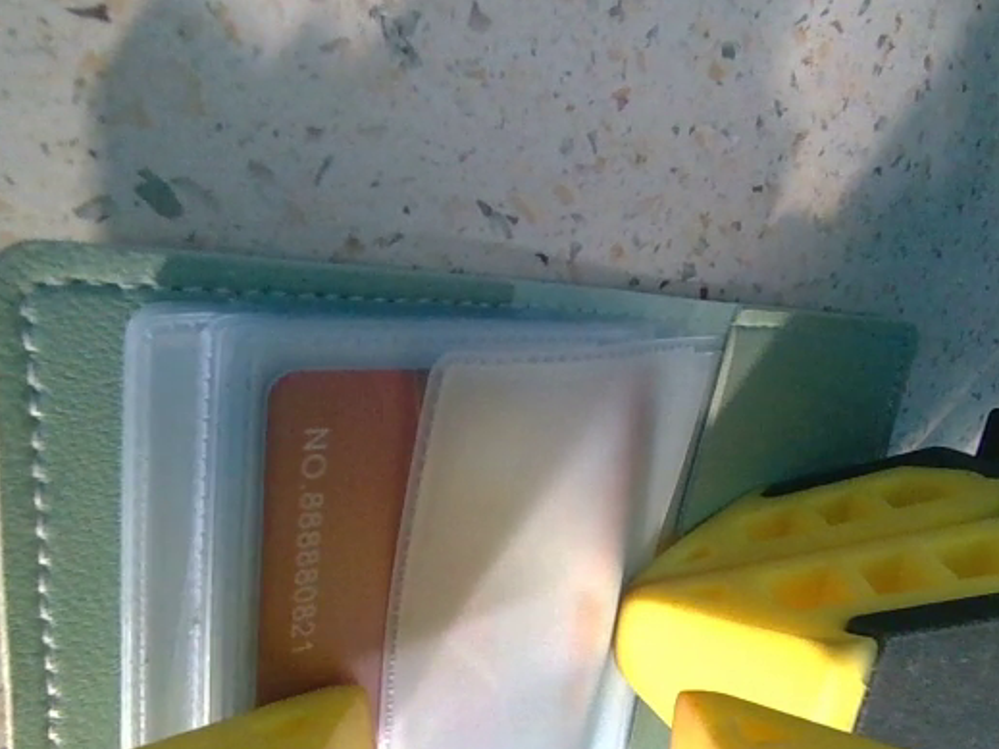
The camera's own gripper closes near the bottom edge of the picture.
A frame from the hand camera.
The end effector points straight at the reddish-orange credit card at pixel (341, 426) after shifting 2 centimetres to the left and 4 centimetres up.
